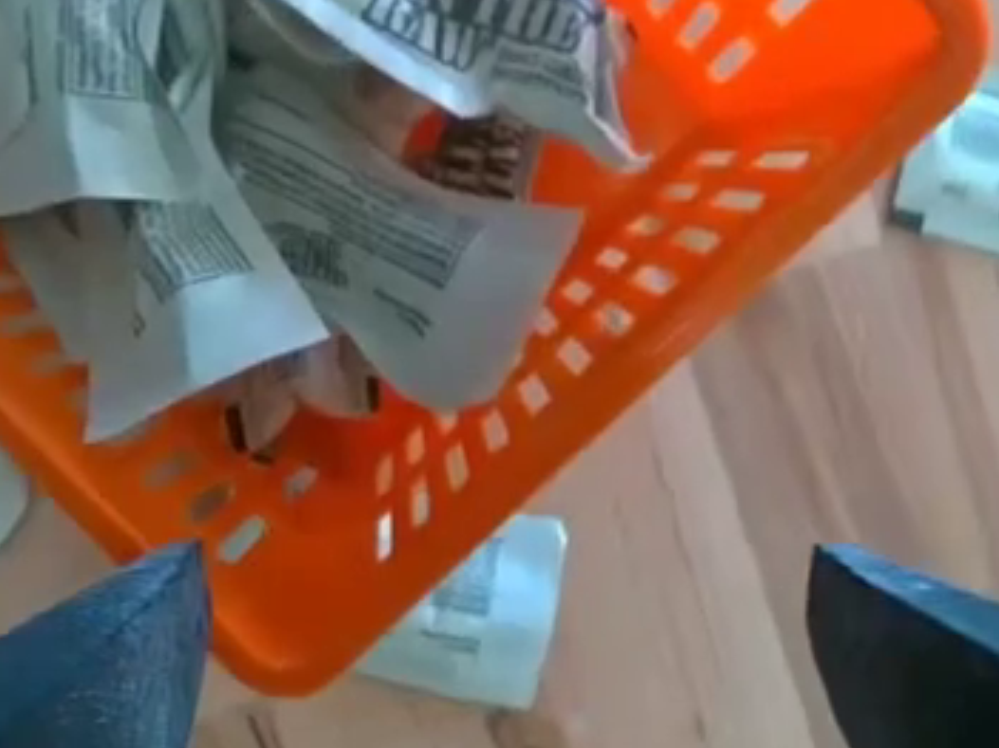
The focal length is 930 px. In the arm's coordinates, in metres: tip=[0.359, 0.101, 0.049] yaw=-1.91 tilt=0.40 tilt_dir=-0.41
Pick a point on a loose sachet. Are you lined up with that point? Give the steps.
Loose sachet: at (476, 604)
Going straight down, the gripper lands at: (483, 539)
Gap right in the image ≈ -0.001 m
Gap up in the image ≈ -0.012 m
Image right, in the arm's axes = (cos(yaw), sin(yaw)) = (cos(-1.91), sin(-1.91)) = (-0.333, -0.943)
Image up, in the arm's axes = (-sin(yaw), cos(yaw)) = (0.943, -0.333)
Move = gap right × image right + gap up × image up = -0.001 × (-0.333, -0.943) + (-0.012) × (0.943, -0.333) = (-0.011, 0.005) m
Target = tip + move = (0.359, 0.101) + (-0.011, 0.005) = (0.348, 0.106) m
Length of the move = √((-0.011)² + 0.005²) = 0.012 m
Lined up (within 0.02 m)? 0.012 < 0.02, so yes
